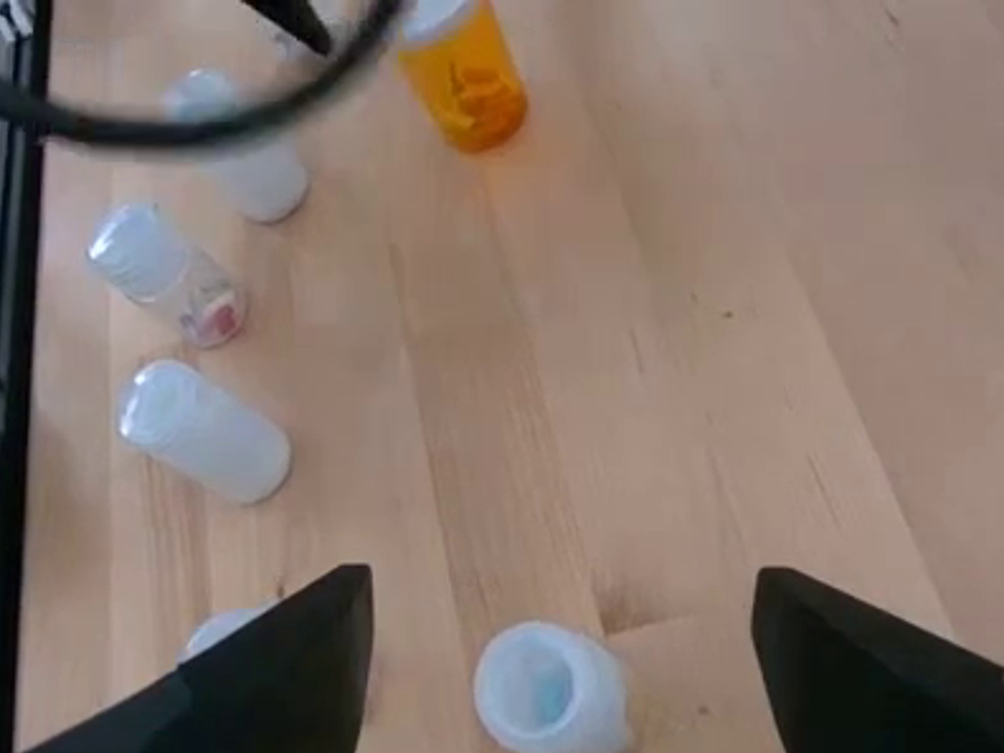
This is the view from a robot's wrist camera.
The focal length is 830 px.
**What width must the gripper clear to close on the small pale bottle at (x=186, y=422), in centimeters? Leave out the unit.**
3.1

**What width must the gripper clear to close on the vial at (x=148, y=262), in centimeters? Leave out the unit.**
3.0

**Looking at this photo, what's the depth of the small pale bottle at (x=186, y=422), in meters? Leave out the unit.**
0.271

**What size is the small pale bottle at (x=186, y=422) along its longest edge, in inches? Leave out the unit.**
2.5

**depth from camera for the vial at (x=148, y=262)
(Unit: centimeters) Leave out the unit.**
30.8

